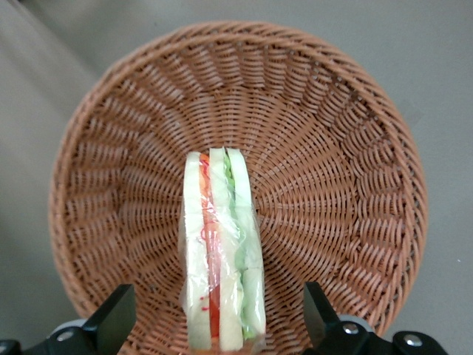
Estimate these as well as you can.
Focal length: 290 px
the sandwich height off gripper centerline, wrist view: Up by 4 millimeters
fingertips to the basket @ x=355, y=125 along approach axis: 83 millimeters
end effector to the sandwich axial: 17 millimeters
gripper aim correction toward the basket: Right by 107 millimeters, then up by 86 millimeters
the sandwich L-R distance from jaws: Right by 1 millimeter
